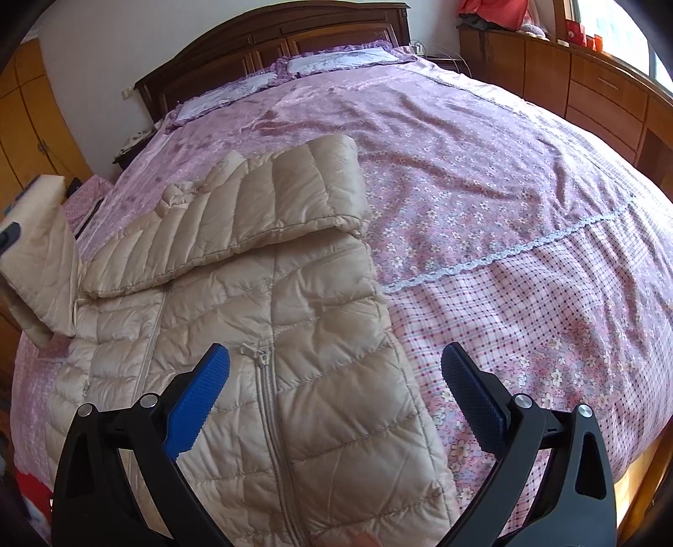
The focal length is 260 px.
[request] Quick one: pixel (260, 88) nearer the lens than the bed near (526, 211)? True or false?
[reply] False.
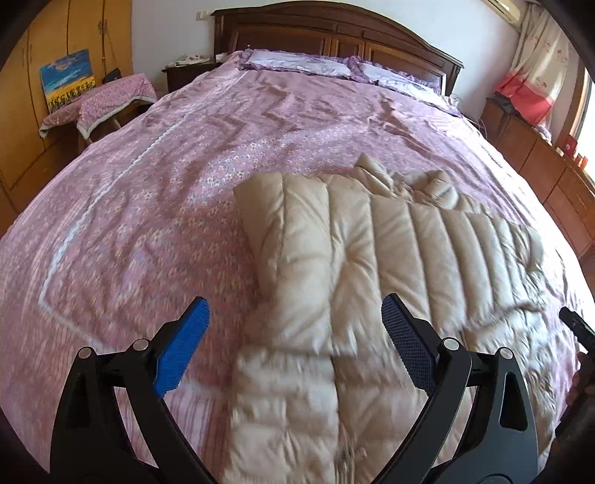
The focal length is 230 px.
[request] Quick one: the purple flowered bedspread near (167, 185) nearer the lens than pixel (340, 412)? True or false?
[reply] False.
